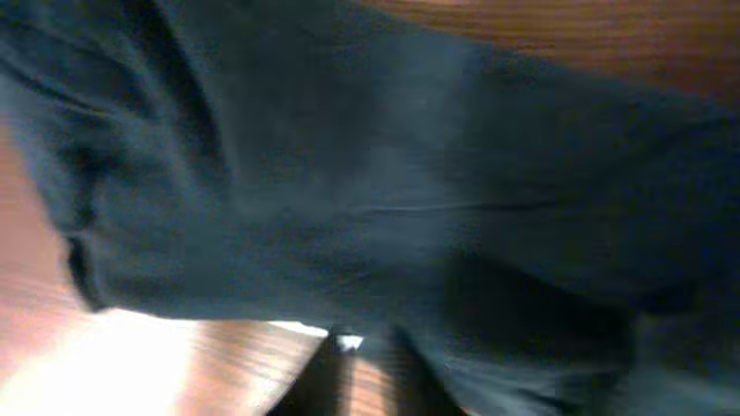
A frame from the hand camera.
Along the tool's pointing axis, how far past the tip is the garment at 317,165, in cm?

9.8cm.

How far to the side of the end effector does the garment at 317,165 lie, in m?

0.024m left.

